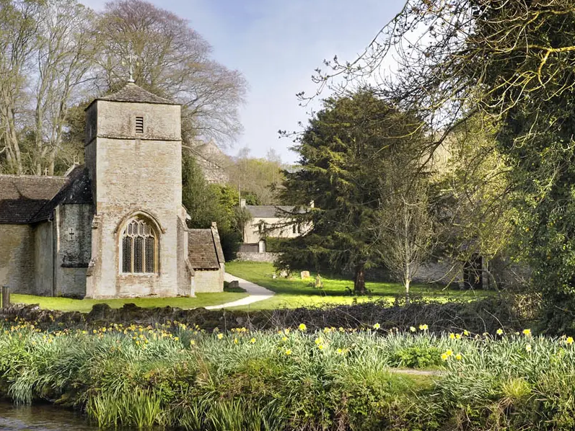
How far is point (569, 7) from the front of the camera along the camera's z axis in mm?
10876

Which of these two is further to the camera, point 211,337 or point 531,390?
point 211,337

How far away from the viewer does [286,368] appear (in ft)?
30.1

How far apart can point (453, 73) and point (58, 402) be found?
7880 millimetres

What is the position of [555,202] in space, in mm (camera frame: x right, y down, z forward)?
(4335, -205, 12322)

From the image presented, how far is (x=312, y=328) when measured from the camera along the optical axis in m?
14.0

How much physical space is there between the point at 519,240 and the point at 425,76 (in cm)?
333

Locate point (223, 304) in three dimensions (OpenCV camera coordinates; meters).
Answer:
(-2.41, 3.35, 28.15)

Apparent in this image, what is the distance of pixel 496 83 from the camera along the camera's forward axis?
1228 cm

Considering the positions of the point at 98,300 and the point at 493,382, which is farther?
the point at 98,300

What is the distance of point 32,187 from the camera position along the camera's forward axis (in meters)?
38.0

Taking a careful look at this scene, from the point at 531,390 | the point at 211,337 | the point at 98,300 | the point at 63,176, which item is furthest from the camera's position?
the point at 63,176

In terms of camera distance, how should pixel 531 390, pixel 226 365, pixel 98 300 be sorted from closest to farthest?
pixel 531 390 → pixel 226 365 → pixel 98 300

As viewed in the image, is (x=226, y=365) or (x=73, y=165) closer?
(x=226, y=365)

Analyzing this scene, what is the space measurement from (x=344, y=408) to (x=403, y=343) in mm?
1809

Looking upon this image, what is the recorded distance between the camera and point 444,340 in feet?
32.3

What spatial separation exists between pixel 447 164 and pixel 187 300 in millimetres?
14655

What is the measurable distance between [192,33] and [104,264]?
66.4 feet

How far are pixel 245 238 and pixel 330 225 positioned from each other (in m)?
33.2

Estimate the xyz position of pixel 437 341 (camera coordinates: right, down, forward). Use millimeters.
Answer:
(2022, 1699, 10219)

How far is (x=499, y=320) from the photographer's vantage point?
13223mm

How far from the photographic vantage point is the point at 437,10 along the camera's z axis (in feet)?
34.8

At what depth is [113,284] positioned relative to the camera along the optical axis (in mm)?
31499
